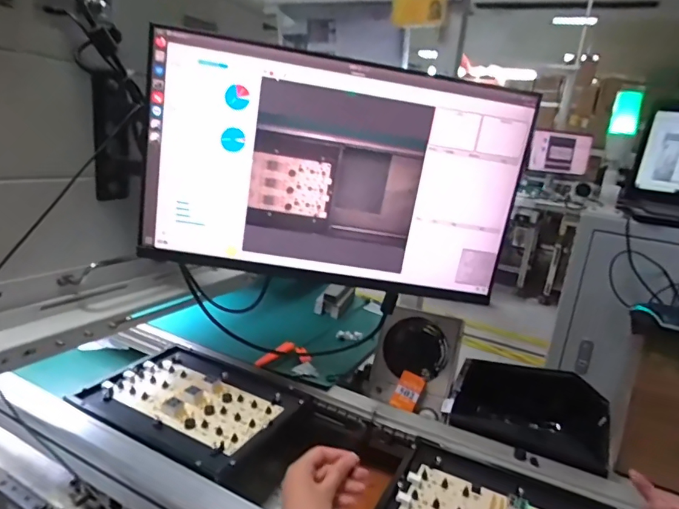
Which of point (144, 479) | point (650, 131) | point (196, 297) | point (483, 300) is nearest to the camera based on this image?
point (144, 479)

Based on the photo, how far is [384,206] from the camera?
70.2 cm

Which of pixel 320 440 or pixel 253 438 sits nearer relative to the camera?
pixel 253 438

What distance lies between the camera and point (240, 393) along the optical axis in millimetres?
784

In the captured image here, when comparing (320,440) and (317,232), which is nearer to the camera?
(317,232)

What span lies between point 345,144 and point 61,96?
0.394 meters

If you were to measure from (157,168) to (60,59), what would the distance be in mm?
187

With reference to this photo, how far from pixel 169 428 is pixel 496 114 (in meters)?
0.655

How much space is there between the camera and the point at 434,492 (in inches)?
24.29

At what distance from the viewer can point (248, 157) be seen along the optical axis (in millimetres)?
668

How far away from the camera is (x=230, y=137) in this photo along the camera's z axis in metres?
0.657

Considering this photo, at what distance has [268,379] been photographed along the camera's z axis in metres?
0.834

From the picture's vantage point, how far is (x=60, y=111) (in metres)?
0.646

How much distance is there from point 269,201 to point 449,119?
287mm

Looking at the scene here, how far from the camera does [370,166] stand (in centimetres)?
68.4

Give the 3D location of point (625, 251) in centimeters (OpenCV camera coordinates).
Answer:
(56.4, -0.7, 93.0)

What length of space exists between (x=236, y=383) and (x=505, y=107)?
616 mm

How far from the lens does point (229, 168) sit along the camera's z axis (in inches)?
26.56

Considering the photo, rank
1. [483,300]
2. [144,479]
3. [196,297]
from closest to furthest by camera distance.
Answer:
1. [144,479]
2. [483,300]
3. [196,297]

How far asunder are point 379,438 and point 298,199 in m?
0.402

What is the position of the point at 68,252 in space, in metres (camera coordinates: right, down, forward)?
(-0.403, -0.003, 0.701)

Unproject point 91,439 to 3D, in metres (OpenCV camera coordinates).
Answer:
(-0.341, 0.253, 0.647)

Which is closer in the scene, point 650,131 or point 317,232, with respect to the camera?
point 317,232
